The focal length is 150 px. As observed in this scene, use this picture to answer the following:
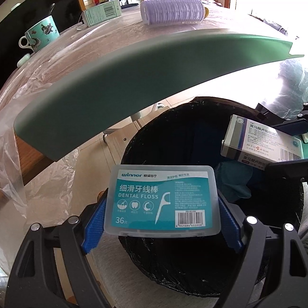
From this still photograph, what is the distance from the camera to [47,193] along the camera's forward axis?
0.30 m

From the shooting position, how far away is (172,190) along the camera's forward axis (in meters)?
0.10

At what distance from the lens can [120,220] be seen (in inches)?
3.43

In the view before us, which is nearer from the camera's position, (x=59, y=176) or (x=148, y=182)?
(x=148, y=182)

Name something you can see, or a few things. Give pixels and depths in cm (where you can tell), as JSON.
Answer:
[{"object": "teal mug", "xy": [42, 32]}, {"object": "teal label", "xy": [163, 200], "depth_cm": 9.4}, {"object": "barcode", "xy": [288, 155]}, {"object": "purple hair roller", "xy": [172, 11]}, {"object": "green carton", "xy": [102, 11]}, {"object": "black bag", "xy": [210, 260]}]

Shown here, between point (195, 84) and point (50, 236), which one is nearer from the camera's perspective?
point (50, 236)

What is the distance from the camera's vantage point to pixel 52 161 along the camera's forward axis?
0.07 metres

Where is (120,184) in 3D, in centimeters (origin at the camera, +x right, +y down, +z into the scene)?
(-2.4, 2.2, 10.1)

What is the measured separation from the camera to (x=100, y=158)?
0.89 m

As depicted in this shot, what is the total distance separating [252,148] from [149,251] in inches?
6.04

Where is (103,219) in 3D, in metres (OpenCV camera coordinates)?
(-0.035, 0.044, 0.088)

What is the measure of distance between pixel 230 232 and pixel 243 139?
3.49 inches

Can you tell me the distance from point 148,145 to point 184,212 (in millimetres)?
93

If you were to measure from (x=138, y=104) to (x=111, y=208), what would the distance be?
6.9cm

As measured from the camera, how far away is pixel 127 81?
62mm

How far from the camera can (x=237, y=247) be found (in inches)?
2.21

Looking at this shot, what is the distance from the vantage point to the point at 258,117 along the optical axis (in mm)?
156

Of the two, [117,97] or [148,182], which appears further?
[148,182]
